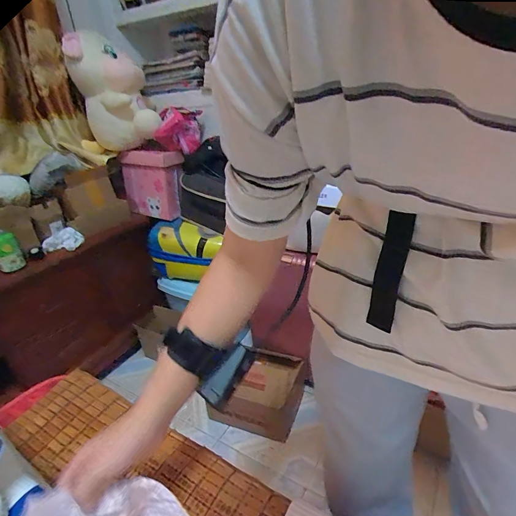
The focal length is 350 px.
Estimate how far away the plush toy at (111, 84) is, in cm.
118.4
